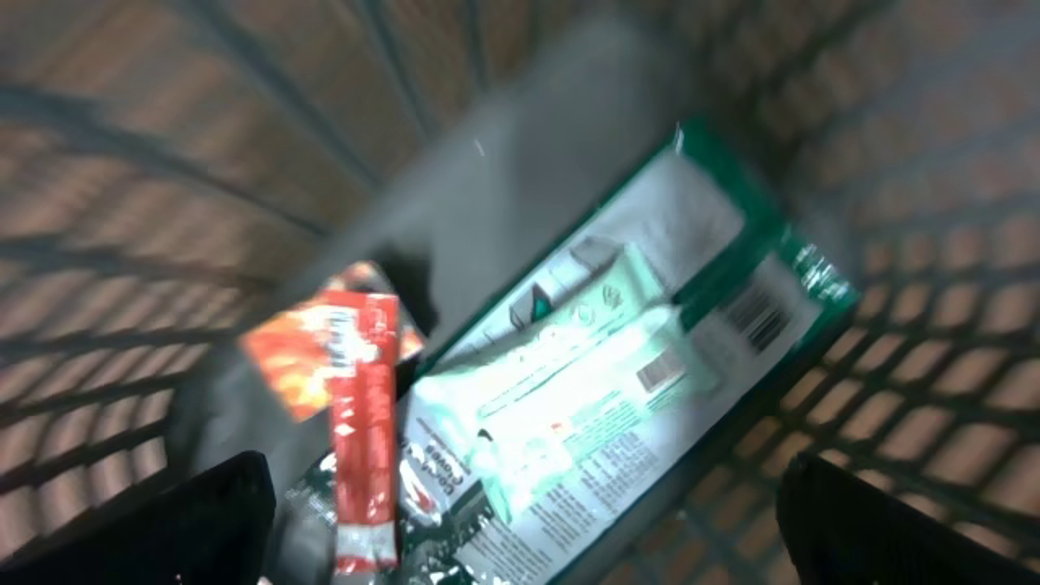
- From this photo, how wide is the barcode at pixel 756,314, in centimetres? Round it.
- About 3 cm.
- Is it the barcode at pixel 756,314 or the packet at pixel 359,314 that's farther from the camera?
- The barcode.
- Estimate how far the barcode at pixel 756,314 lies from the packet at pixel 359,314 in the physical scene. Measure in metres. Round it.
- About 0.21 m.
